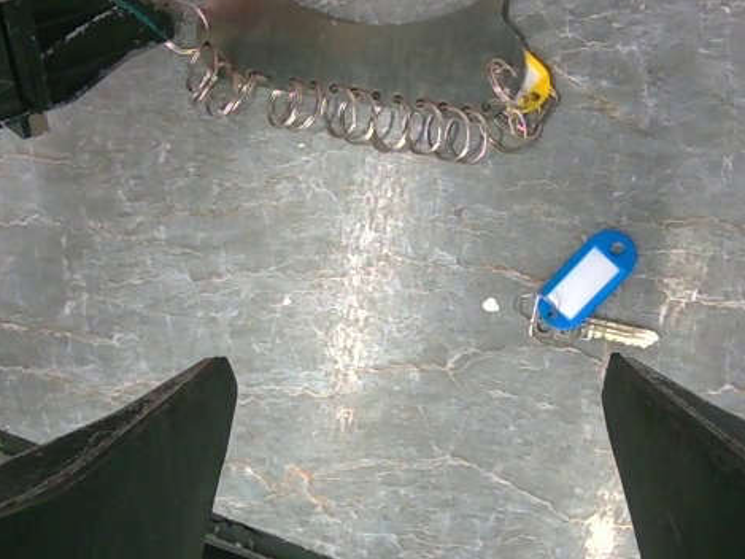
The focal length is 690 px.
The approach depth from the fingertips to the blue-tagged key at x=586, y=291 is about 10.1 centimetres.
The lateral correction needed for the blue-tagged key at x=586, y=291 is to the right.
